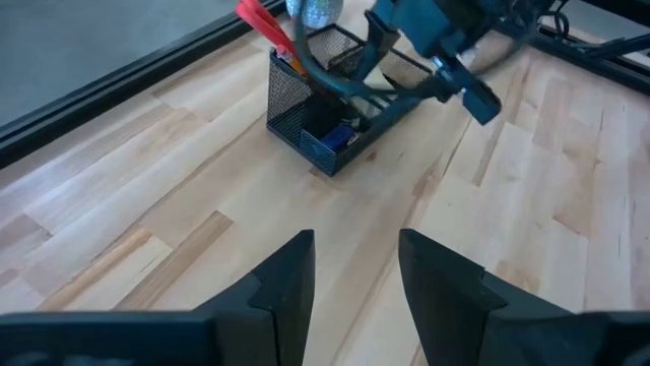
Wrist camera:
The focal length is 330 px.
### From the fingertips, how far forward (along the gripper axis) is the organizer at x=308, y=111?
11.5 inches

### Which way must you shift to be aligned with the organizer at x=308, y=111: left or right?
left

